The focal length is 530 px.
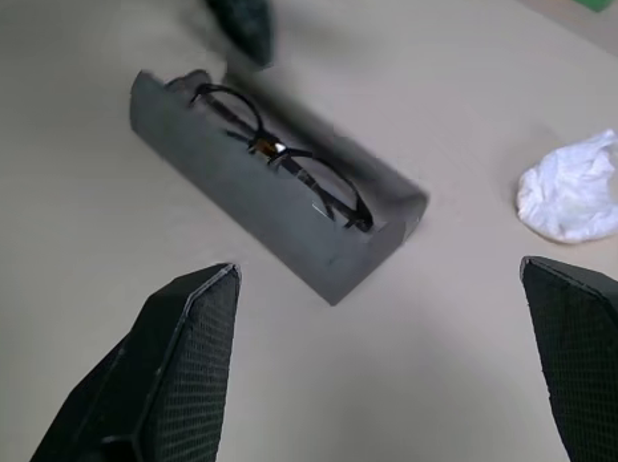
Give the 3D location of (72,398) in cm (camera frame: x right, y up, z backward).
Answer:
(-2.8, -2.0, -6.4)

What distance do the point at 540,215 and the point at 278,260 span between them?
0.16 metres

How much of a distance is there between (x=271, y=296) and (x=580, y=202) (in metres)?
0.20

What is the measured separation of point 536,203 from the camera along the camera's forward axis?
30.4 cm

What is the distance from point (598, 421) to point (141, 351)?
2.47 inches

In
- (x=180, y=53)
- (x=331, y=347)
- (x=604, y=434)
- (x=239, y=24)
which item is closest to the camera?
(x=604, y=434)

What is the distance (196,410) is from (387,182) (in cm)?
22.3

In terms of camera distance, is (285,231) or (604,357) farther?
(285,231)

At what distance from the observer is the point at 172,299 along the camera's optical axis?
0.258 feet

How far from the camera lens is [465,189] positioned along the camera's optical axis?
31.5 cm

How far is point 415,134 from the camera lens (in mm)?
341

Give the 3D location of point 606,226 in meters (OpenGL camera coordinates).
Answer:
(0.178, 0.003, -0.307)

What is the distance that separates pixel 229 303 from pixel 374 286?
16.6cm

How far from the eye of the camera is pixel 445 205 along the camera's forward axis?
30.2 cm

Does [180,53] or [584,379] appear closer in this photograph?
[584,379]

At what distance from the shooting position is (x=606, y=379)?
0.07m

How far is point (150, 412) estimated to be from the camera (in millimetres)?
61

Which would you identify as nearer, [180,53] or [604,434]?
[604,434]

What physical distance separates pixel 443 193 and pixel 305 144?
0.09 metres

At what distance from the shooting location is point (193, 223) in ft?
0.87

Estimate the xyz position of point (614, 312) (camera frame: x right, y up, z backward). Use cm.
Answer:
(4.2, -1.1, -7.0)

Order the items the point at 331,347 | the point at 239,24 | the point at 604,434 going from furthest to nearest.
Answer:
the point at 239,24 > the point at 331,347 > the point at 604,434

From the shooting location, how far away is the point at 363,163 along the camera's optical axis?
287mm
